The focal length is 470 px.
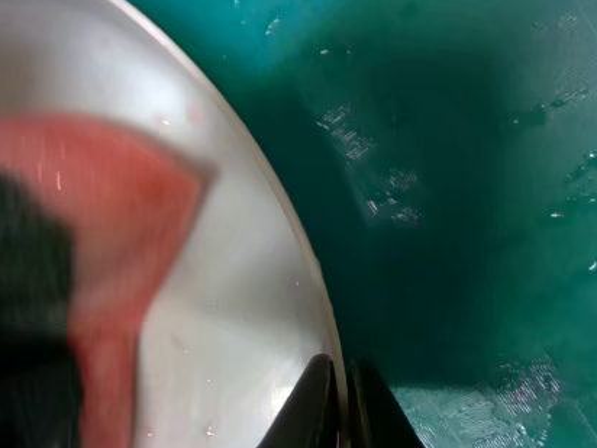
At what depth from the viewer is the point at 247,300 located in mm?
101

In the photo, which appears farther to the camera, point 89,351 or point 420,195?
point 89,351

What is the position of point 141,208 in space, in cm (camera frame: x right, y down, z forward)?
(-3.3, -0.3, 10.3)

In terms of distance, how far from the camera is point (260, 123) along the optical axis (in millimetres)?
92

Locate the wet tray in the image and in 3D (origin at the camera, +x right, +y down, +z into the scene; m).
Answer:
[577, 168], at (0.048, -0.009, 0.076)

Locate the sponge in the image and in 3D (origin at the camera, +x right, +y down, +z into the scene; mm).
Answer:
(26, 241), at (-60, 4, 110)

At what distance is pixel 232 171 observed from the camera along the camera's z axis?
9.6 cm

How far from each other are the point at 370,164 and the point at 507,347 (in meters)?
0.044

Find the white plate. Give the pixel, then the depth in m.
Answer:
(270, 299), 0.099 m

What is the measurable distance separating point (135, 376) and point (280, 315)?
41 mm

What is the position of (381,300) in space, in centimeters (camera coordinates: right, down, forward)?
(1.7, 1.5, 9.3)

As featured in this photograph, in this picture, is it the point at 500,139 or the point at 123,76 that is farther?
the point at 123,76

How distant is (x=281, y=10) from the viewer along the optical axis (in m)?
0.085

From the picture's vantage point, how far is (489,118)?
7.8 centimetres

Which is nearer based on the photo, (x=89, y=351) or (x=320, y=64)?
(x=320, y=64)

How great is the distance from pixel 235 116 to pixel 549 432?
88 mm

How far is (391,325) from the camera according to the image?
0.094 m

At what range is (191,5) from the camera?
3.55 inches

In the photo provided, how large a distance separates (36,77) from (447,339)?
102mm

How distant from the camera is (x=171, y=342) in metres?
0.109
